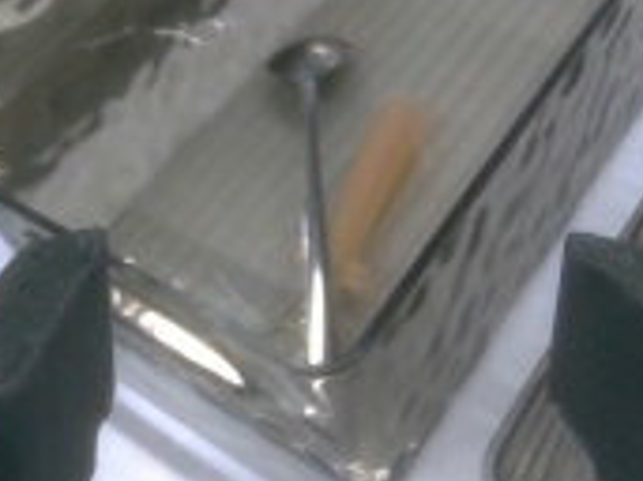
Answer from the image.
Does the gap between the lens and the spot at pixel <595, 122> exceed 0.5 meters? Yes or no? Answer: No.
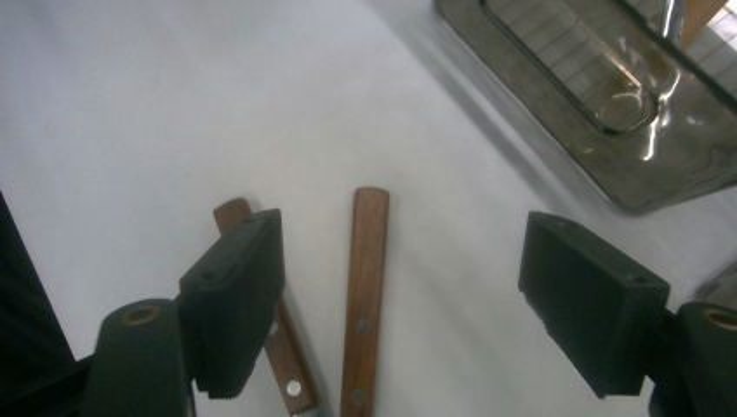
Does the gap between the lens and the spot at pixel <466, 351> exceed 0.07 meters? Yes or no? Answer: Yes.
